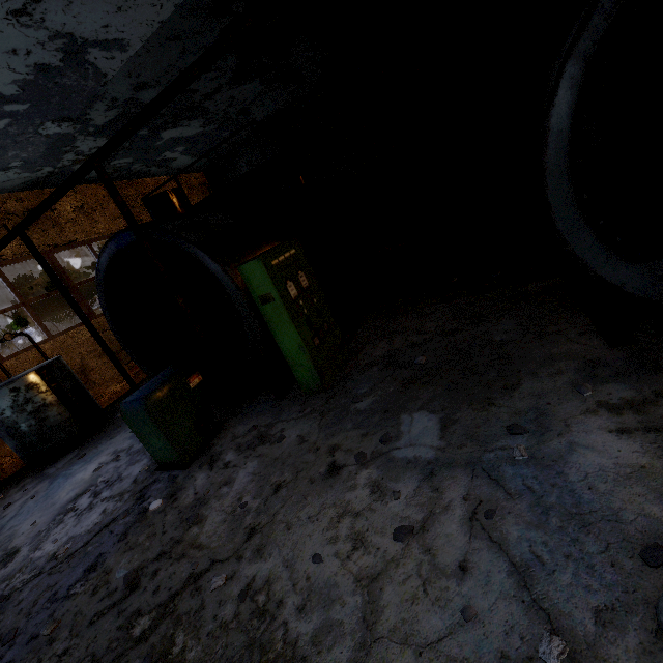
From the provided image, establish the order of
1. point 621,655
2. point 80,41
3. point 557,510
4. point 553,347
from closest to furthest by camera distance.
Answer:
point 621,655 → point 557,510 → point 553,347 → point 80,41

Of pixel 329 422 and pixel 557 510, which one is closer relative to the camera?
pixel 557 510

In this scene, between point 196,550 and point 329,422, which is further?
point 329,422

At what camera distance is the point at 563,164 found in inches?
125

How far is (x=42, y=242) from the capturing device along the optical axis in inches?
410

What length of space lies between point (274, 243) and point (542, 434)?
5.26 m

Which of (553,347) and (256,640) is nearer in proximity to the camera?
(256,640)

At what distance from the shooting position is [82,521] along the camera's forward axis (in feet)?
17.0

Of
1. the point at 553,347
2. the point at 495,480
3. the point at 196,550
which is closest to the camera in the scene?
the point at 495,480

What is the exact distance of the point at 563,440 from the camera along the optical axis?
9.86 ft

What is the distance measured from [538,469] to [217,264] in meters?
4.77

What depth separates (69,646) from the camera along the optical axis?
323cm

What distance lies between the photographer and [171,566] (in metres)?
3.61

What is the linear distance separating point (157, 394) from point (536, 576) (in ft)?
16.6

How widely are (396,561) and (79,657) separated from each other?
3.13 m

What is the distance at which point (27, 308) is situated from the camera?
9.76 m

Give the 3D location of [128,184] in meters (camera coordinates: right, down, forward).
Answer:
(-8.21, -5.94, 13.44)

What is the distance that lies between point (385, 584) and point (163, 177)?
17272mm

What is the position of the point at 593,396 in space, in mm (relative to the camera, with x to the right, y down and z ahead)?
(2606, 645, 3303)

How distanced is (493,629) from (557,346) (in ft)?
10.8

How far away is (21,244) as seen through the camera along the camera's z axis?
391 inches

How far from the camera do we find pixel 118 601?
3480 millimetres

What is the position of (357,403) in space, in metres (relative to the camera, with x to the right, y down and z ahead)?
(0.39, 1.07, 4.92)
